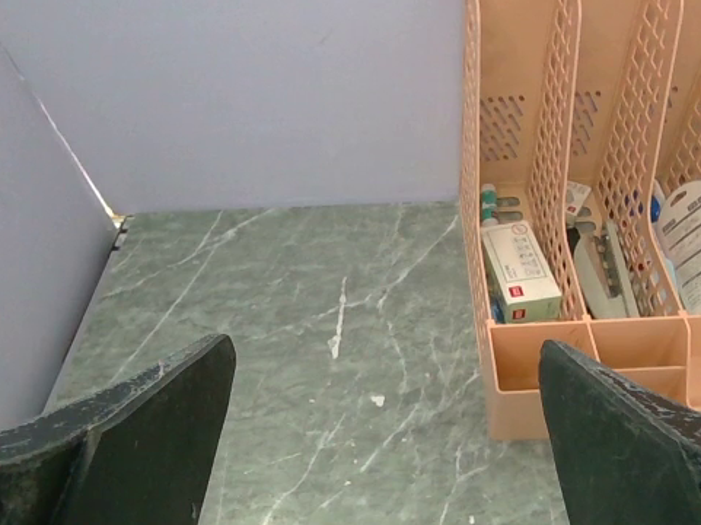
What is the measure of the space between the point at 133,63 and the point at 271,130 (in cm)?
15.2

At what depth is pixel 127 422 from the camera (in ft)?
0.295

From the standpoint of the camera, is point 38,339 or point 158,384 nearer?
point 158,384

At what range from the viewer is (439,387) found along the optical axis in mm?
533

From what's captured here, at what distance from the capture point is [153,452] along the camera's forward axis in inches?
3.92

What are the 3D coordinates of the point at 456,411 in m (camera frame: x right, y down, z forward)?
(0.098, 0.137, 0.513)

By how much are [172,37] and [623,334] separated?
19.77 inches

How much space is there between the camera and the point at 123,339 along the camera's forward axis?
61.8 centimetres

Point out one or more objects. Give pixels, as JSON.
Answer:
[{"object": "orange-pink slotted organizer", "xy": [655, 219]}]

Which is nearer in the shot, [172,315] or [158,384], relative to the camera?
[158,384]

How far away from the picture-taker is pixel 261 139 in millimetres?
659

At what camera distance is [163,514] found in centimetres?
10.4

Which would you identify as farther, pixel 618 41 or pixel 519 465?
pixel 618 41

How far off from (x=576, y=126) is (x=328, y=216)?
0.303 m

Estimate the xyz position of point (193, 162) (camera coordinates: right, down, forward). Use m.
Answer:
(-0.184, -0.117, 0.689)

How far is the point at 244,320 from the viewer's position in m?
0.614

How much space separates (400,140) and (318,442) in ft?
1.112

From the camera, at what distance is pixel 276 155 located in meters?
0.673
